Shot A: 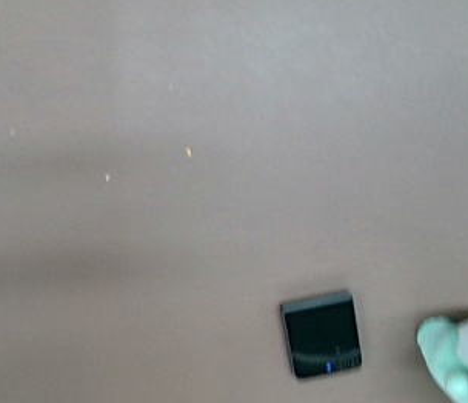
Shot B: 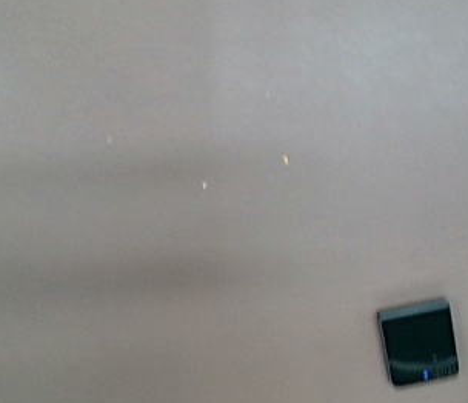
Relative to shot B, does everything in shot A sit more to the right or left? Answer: left
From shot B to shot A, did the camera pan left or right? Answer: right
